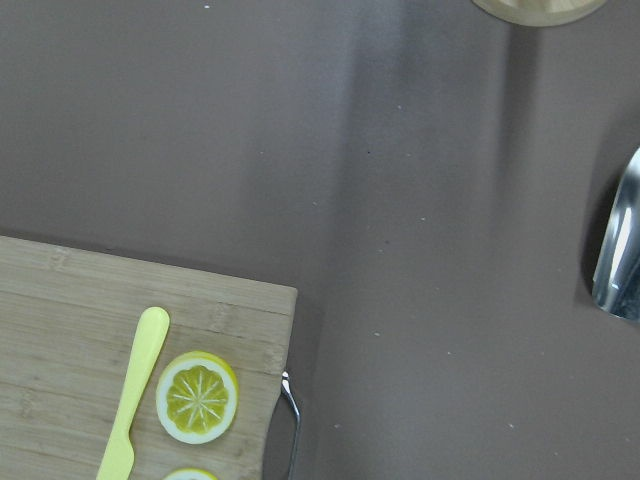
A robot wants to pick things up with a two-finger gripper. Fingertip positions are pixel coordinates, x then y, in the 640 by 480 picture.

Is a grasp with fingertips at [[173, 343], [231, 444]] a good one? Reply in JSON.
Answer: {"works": true}

